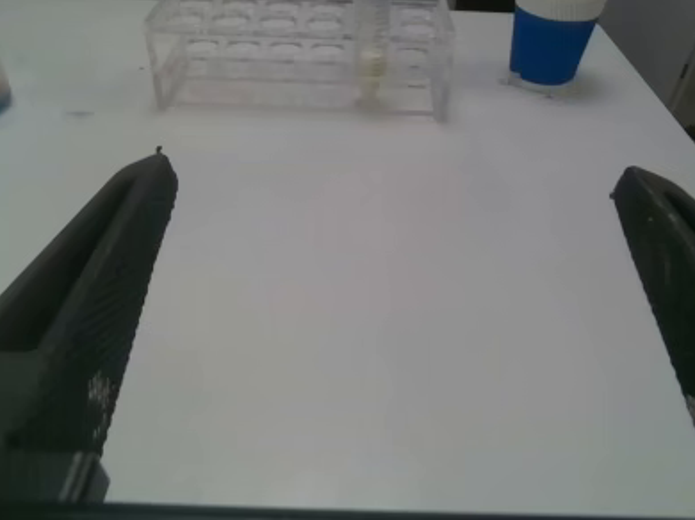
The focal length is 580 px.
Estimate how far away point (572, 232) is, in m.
0.373
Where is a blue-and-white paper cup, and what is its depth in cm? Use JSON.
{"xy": [555, 15], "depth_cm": 47.0}
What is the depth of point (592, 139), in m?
0.459
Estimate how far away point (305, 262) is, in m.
0.347
